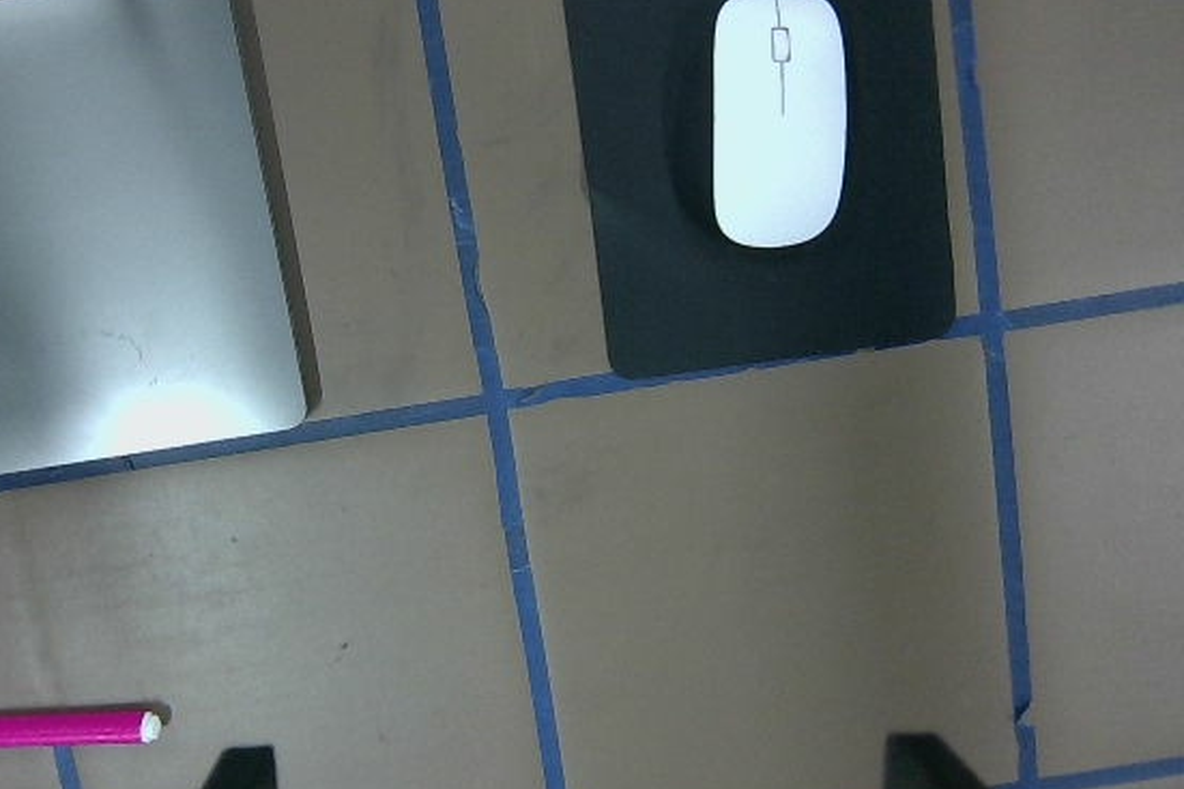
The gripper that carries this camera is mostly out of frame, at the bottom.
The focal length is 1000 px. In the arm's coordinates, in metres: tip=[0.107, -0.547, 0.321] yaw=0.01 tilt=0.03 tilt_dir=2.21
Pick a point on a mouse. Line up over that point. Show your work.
Mouse: at (776, 115)
Going straight down, the gripper lands at: (541, 465)
Error right in the image ≈ 0.105 m
Error up in the image ≈ 0.158 m
Image right, in the arm's axes = (cos(yaw), sin(yaw)) = (cos(0.01), sin(0.01)) = (1.000, 0.010)
Image up, in the arm's axes = (-sin(yaw), cos(yaw)) = (-0.010, 1.000)
Move = error right * image right + error up * image up = 0.105 * (1.000, 0.010) + 0.158 * (-0.010, 1.000) = (0.103, 0.159) m
Goal = tip + move = (0.107, -0.547) + (0.103, 0.159) = (0.210, -0.388) m
Distance to move = sqrt(0.103^2 + 0.159^2) = 0.189 m
Lined up before the move (within 0.02 m)? 0.189 >= 0.02, so no
